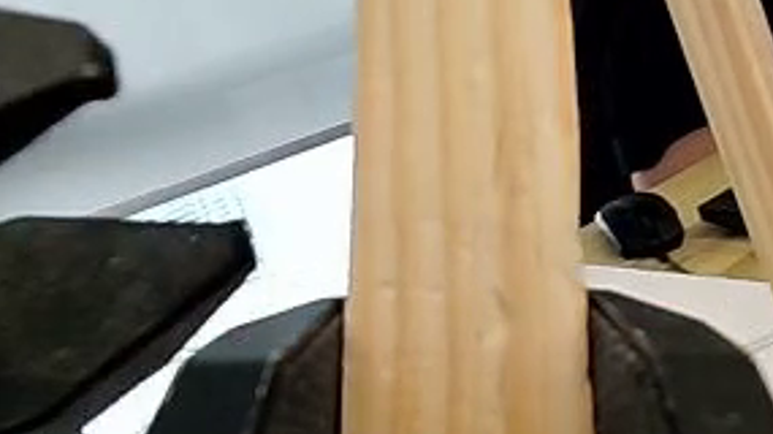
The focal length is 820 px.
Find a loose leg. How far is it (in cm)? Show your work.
Position in the image: (459, 55)
Edges: (354, 185), (577, 178)
Size in pixels = sqrt((577 - 354)^2 + (185 - 178)^2) = 223 px
Real size ≈ 2.7 cm
Depth = focal length * real size / size in pixels = 820 * 2.7 / 223 = 9.9 cm
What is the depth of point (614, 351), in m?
0.085
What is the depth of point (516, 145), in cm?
10.2
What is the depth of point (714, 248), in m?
0.651
